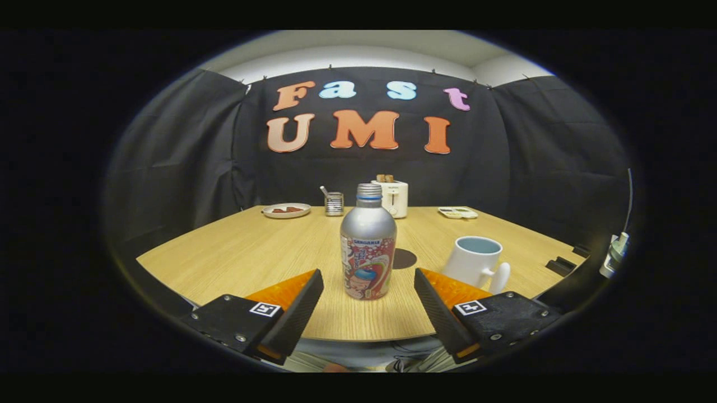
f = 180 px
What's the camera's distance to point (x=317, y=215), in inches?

27.1

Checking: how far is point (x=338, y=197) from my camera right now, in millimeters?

659

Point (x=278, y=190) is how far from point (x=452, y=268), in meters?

0.875

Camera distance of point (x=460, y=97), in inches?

27.5

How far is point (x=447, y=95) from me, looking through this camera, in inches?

27.7

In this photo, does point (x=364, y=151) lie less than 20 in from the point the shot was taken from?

No

